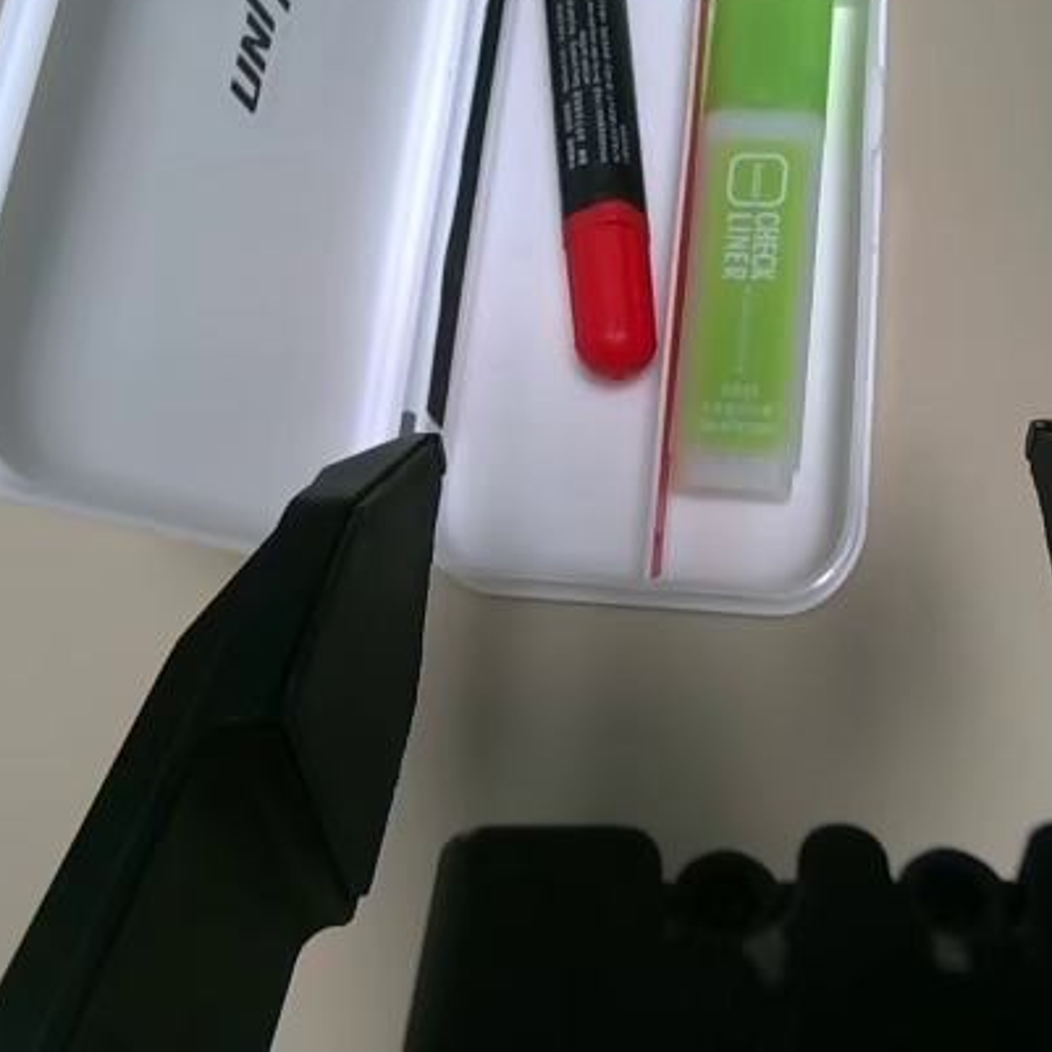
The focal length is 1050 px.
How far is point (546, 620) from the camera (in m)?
0.201
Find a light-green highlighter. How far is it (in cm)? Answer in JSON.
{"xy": [772, 17], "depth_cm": 21.7}
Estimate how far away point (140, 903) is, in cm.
6.6
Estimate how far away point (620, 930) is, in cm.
6.2
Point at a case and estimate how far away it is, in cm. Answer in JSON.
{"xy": [247, 245], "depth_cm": 17.6}
